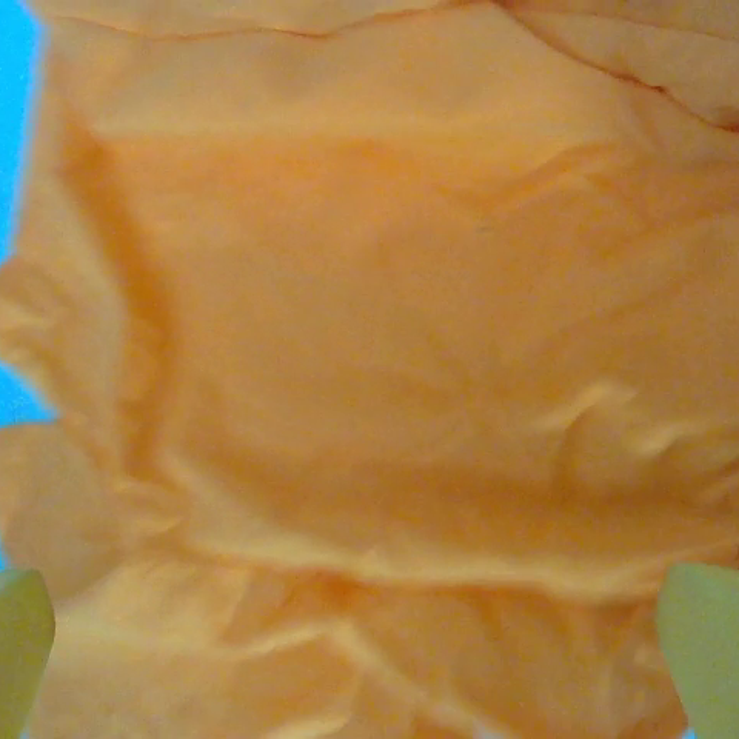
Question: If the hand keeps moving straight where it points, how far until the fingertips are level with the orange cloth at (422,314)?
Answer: 15.9 cm

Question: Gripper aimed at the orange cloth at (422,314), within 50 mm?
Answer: yes

